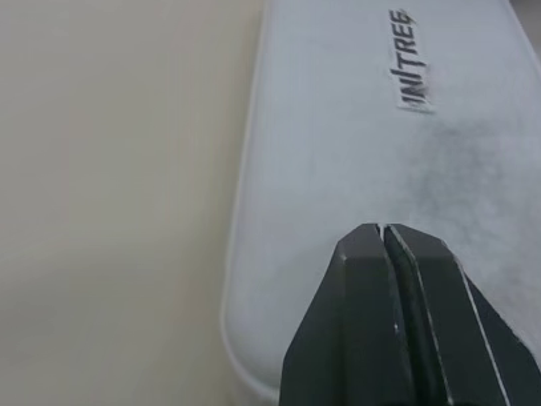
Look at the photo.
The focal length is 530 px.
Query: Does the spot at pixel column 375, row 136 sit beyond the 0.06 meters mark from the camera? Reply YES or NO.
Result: YES
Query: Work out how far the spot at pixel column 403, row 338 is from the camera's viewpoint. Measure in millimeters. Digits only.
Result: 62
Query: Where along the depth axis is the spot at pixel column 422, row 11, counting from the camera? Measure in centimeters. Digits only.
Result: 15.7
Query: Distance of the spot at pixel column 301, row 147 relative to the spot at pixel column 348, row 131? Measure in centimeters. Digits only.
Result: 1.2
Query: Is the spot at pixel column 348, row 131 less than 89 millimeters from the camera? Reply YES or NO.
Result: NO
